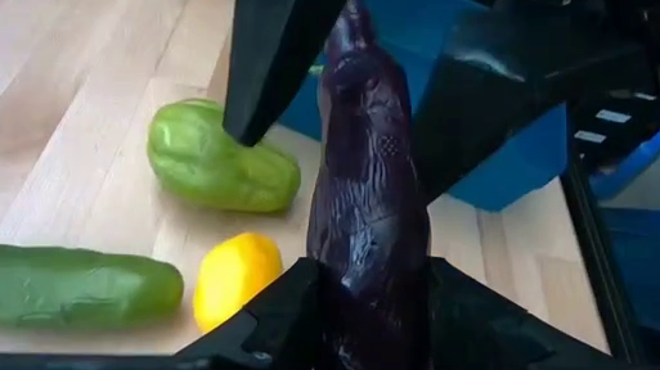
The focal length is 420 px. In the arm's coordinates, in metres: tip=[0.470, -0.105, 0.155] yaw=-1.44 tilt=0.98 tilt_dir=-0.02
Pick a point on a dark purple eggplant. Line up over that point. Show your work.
Dark purple eggplant: pixel (366, 192)
Going straight down, the gripper lands at: (361, 280)
Gap right in the image ≈ -0.004 m
Gap up in the image ≈ 0.013 m
Image right, in the arm's axes = (cos(yaw), sin(yaw)) = (cos(-1.44), sin(-1.44)) = (0.130, -0.991)
Image up, in the arm's axes = (-sin(yaw), cos(yaw)) = (0.991, 0.130)
Move = gap right × image right + gap up × image up = -0.004 × (0.130, -0.991) + 0.013 × (0.991, 0.130) = (0.012, 0.006) m
Goal = tip + move = (0.470, -0.105) + (0.012, 0.006) = (0.482, -0.099) m
Distance to move = √(0.012² + 0.006²) = 0.013 m
Lined up already (within 0.02 m)? 0.013 < 0.02, so yes
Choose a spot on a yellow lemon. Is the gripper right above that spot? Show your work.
Yellow lemon: pixel (234, 274)
Going straight down, the gripper lands at: (361, 280)
Gap right in the image ≈ -0.034 m
Gap up in the image ≈ 0.052 m
Image right, in the arm's axes = (cos(yaw), sin(yaw)) = (cos(-1.44), sin(-1.44)) = (0.130, -0.991)
Image up, in the arm's axes = (-sin(yaw), cos(yaw)) = (0.991, 0.130)
Move = gap right × image right + gap up × image up = -0.034 × (0.130, -0.991) + 0.052 × (0.991, 0.130) = (0.047, 0.040) m
Goal = tip + move = (0.470, -0.105) + (0.047, 0.040) = (0.517, -0.065) m
Distance to move = √(0.047² + 0.040²) = 0.062 m
Lined up (within 0.02 m)? 0.062 ≥ 0.02, so no
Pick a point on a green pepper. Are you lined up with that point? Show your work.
Green pepper: pixel (216, 158)
Going straight down, the gripper lands at: (361, 280)
Gap right in the image ≈ -0.053 m
Gap up in the image ≈ 0.125 m
Image right, in the arm's axes = (cos(yaw), sin(yaw)) = (cos(-1.44), sin(-1.44)) = (0.130, -0.991)
Image up, in the arm's axes = (-sin(yaw), cos(yaw)) = (0.991, 0.130)
Move = gap right × image right + gap up × image up = -0.053 × (0.130, -0.991) + 0.125 × (0.991, 0.130) = (0.117, 0.069) m
Goal = tip + move = (0.470, -0.105) + (0.117, 0.069) = (0.587, -0.036) m
Distance to move = √(0.117² + 0.069²) = 0.136 m
Lined up (within 0.02 m)? 0.136 ≥ 0.02, so no
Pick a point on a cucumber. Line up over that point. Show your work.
Cucumber: pixel (36, 280)
Going straight down, the gripper lands at: (361, 280)
Gap right in the image ≈ -0.131 m
Gap up in the image ≈ 0.042 m
Image right, in the arm's axes = (cos(yaw), sin(yaw)) = (cos(-1.44), sin(-1.44)) = (0.130, -0.991)
Image up, in the arm's axes = (-sin(yaw), cos(yaw)) = (0.991, 0.130)
Move = gap right × image right + gap up × image up = -0.131 × (0.130, -0.991) + 0.042 × (0.991, 0.130) = (0.025, 0.135) m
Goal = tip + move = (0.470, -0.105) + (0.025, 0.135) = (0.495, 0.030) m
Distance to move = √(0.025² + 0.135²) = 0.137 m
Lined up already (within 0.02 m)? 0.137 ≥ 0.02, so no
